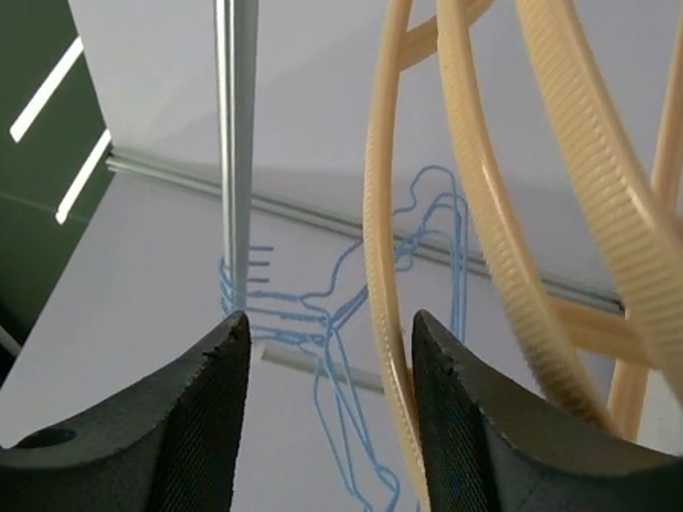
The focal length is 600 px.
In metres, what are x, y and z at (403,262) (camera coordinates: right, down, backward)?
(0.111, 0.012, -1.071)

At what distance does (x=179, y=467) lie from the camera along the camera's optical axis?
0.08 m

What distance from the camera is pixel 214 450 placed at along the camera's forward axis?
10.4cm

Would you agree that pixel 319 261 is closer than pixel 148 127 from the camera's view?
No

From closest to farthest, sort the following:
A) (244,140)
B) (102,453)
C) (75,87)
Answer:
(102,453), (244,140), (75,87)

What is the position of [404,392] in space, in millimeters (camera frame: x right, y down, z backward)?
(15, 32, -143)

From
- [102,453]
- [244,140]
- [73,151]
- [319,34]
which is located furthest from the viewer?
[73,151]

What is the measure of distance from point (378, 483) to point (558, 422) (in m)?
0.88

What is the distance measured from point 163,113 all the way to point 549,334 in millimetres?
896

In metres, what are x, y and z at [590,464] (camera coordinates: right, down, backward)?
(0.026, 0.022, -0.062)

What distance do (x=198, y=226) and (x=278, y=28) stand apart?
421 mm

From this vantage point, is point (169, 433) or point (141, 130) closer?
point (169, 433)

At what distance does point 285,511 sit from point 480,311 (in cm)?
46.2

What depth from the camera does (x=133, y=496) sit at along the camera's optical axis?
2.51 inches

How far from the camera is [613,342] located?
4.70 inches

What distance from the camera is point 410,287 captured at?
1054 millimetres

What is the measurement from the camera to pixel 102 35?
2.611ft

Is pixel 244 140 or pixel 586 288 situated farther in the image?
pixel 586 288

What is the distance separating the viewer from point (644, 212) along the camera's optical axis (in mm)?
86

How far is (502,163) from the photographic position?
836 mm

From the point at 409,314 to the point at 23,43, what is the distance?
1121 millimetres

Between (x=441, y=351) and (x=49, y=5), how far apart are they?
1.45 meters

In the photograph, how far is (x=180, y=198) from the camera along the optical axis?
1.04 meters
